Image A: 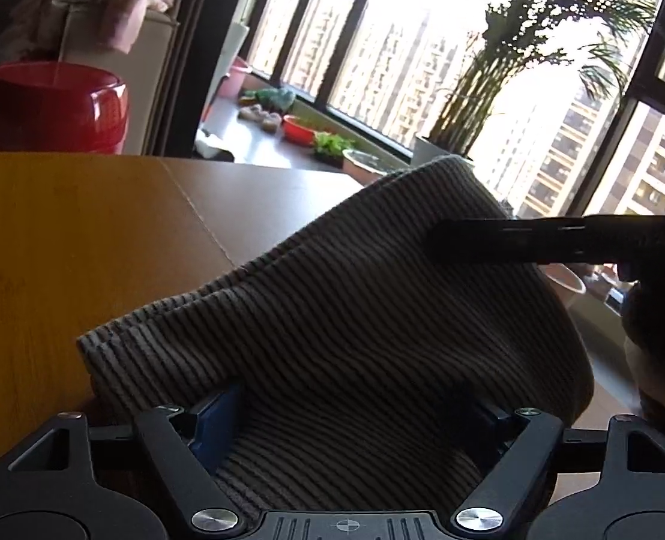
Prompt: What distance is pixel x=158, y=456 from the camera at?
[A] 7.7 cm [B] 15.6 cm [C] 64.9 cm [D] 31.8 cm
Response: [A] 7.7 cm

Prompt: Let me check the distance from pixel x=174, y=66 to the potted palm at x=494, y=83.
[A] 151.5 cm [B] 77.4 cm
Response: [A] 151.5 cm

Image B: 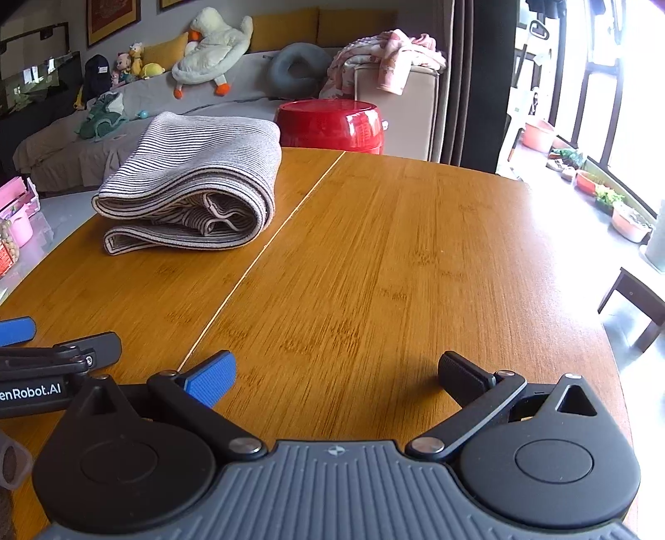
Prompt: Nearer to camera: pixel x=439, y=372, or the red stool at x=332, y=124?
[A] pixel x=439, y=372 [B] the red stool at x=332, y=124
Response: [A] pixel x=439, y=372

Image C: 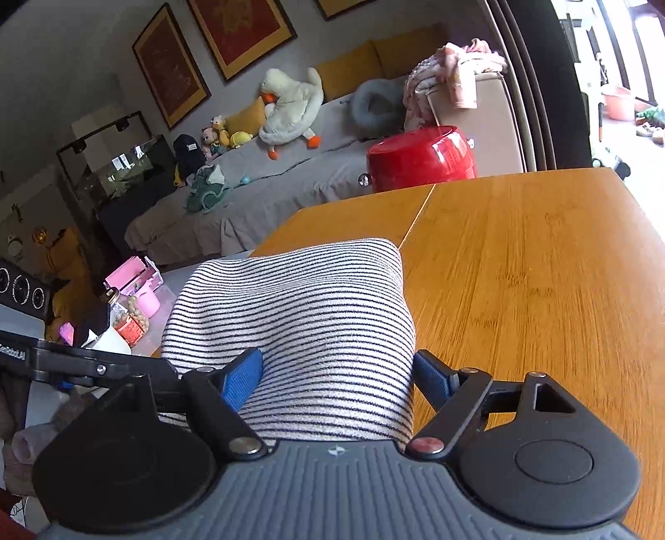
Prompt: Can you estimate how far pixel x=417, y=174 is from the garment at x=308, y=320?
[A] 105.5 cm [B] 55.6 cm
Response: [B] 55.6 cm

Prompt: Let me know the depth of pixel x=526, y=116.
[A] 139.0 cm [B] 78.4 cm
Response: [B] 78.4 cm

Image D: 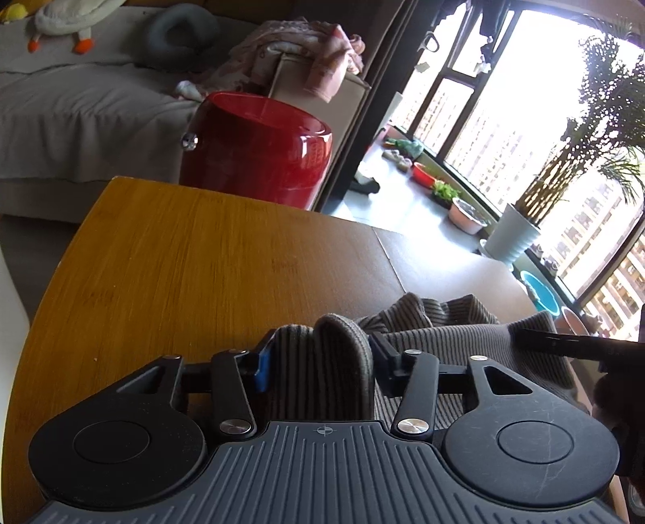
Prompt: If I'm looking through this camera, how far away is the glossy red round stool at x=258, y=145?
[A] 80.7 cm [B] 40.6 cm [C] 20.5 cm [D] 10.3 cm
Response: [B] 40.6 cm

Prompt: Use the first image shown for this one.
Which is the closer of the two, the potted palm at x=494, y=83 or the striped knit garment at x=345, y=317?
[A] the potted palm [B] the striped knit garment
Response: [B] the striped knit garment

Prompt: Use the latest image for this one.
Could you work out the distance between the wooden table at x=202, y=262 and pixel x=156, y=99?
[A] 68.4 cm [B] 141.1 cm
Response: [A] 68.4 cm

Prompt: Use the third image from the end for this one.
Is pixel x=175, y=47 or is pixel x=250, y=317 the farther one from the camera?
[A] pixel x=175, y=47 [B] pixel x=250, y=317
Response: [A] pixel x=175, y=47

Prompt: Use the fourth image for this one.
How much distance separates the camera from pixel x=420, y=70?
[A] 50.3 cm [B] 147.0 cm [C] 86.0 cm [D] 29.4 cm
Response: [B] 147.0 cm

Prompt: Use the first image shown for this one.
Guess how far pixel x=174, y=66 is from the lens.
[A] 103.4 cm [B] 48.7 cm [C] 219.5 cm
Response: [A] 103.4 cm

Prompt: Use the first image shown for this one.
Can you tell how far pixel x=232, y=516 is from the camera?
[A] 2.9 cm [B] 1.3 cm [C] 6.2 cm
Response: [C] 6.2 cm

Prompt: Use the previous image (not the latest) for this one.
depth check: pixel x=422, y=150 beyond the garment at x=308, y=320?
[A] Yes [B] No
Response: [A] Yes

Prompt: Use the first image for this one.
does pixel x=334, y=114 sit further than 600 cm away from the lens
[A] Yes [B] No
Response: [B] No

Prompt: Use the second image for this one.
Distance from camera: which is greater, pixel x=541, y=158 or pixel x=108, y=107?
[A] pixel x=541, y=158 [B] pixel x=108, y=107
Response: [A] pixel x=541, y=158

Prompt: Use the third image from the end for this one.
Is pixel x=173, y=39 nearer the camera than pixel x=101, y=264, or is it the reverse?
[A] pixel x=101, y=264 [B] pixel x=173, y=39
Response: [A] pixel x=101, y=264

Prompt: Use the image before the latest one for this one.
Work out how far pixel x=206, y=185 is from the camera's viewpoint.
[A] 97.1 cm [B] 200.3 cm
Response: [B] 200.3 cm

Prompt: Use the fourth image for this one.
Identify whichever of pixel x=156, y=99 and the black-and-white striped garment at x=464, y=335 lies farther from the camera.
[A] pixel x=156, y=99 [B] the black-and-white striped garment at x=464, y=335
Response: [A] pixel x=156, y=99

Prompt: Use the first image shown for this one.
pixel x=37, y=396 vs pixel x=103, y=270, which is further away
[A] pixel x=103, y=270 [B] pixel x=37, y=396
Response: [A] pixel x=103, y=270

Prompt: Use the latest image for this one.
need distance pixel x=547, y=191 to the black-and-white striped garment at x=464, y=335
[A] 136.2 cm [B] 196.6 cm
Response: [B] 196.6 cm

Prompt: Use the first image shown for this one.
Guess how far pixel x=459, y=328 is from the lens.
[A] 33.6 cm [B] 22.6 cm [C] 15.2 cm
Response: [C] 15.2 cm

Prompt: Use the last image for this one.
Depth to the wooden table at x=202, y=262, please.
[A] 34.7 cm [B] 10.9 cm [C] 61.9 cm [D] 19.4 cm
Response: [D] 19.4 cm

